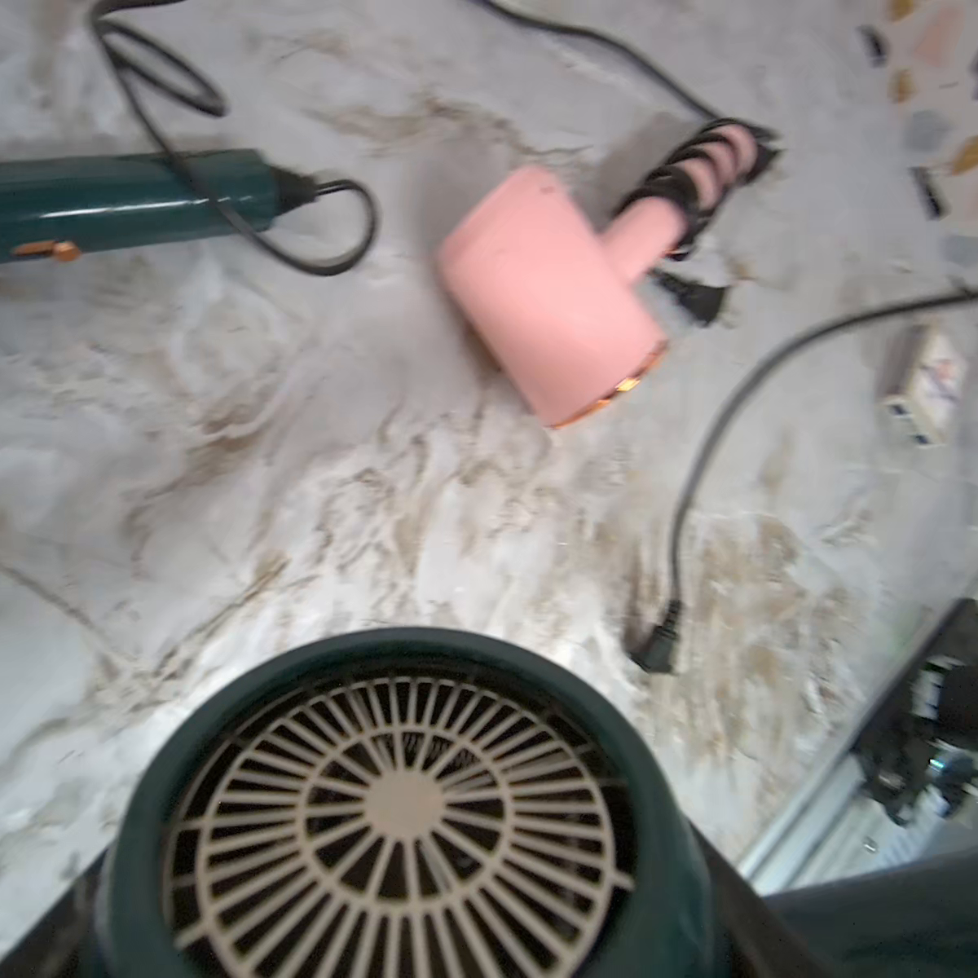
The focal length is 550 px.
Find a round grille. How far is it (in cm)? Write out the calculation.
Pixel: (403, 833)
Opposite edges: (176, 823), (628, 823)
Span in pixels = 628 - 176 = 452 px
Actual span ~ 5.8 cm
Distance from the camera = focal length * actual span / span in pixels = 550 * 5.8 / 452 = 7.1 cm
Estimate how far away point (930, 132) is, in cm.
53.0
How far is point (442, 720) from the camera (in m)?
0.084
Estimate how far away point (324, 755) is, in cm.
7.9
